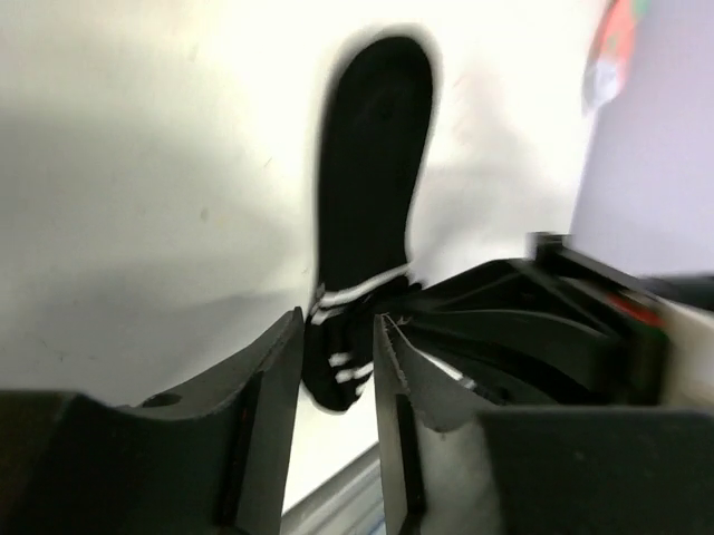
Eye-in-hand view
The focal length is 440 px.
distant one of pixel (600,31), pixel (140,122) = pixel (600,31)
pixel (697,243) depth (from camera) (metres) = 0.64
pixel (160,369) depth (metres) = 0.15
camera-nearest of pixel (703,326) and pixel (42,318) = pixel (42,318)
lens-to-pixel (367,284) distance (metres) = 0.23
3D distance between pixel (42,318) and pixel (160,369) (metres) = 0.04
